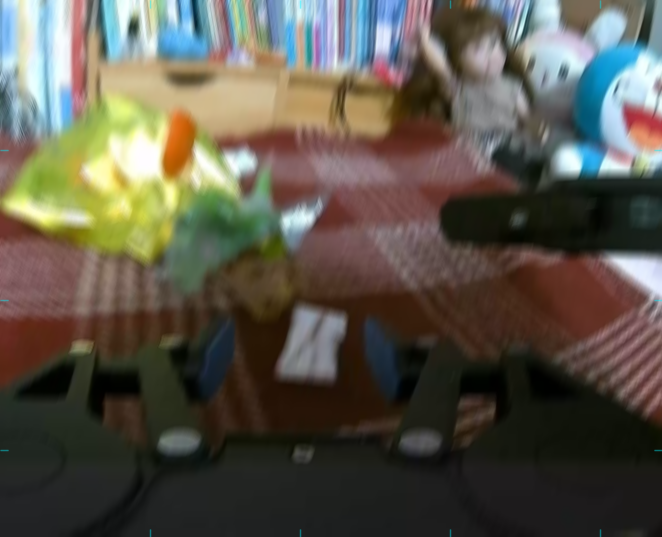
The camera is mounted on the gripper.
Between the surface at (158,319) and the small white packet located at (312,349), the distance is 7.9 cm.
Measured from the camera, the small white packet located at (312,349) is 19.0 cm away.
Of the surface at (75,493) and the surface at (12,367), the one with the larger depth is the surface at (12,367).
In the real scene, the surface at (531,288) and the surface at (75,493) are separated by 30.2 cm, point to point.
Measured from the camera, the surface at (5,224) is 22.3 cm away.
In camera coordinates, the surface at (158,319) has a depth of 19.6 cm.
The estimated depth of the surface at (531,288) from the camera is 28.2 cm.
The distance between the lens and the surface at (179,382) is 7.9 cm.
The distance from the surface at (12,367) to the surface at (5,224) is 13.9 cm.
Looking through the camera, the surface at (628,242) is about 9.0 cm away.
